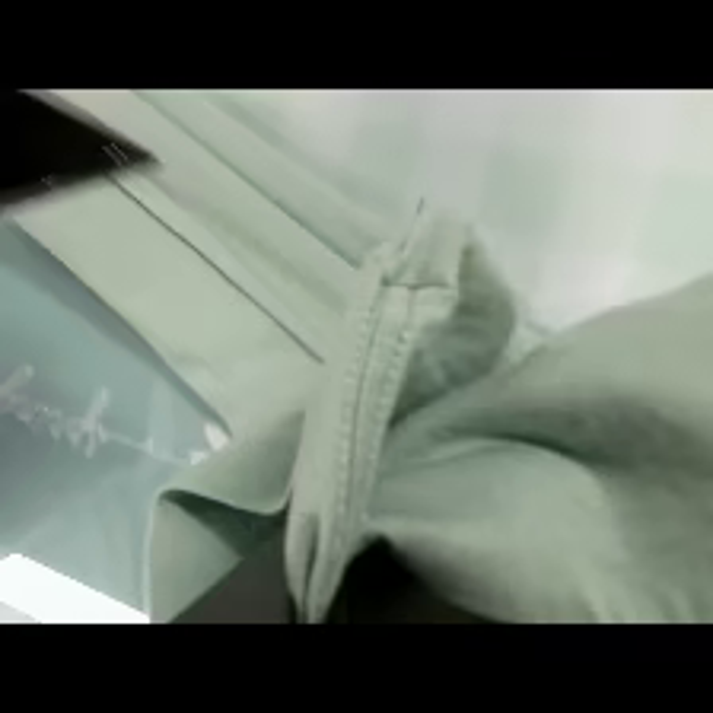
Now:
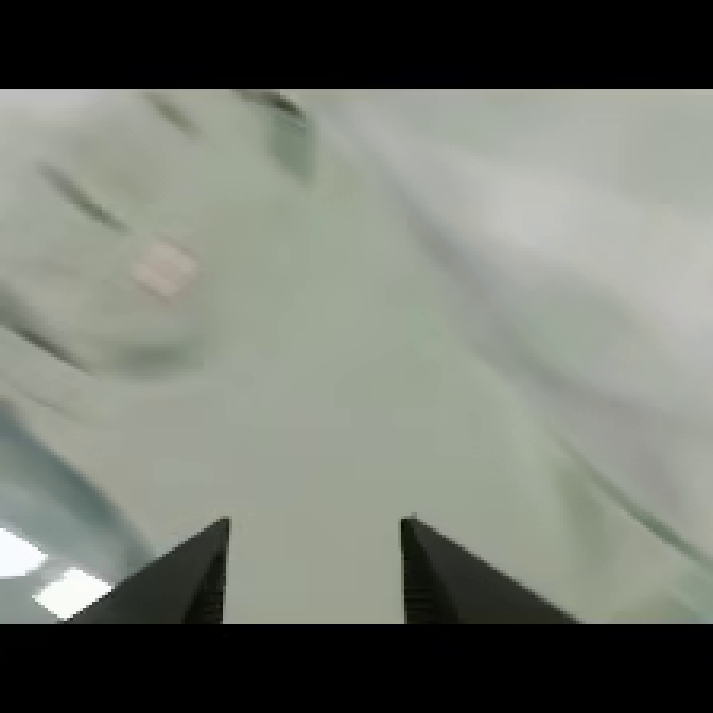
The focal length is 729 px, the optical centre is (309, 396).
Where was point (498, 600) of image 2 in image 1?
on the gripper
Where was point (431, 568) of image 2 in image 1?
on the gripper
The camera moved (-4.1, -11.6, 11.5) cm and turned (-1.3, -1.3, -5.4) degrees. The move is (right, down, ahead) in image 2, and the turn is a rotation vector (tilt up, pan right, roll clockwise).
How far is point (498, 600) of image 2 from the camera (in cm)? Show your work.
Same point in image 1: it moves with the camera, so can't triangulate
Estimated depth ≈ 14.1 cm
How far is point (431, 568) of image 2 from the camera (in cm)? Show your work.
Same point in image 1: it moves with the camera, so can't triangulate
Estimated depth ≈ 16.4 cm
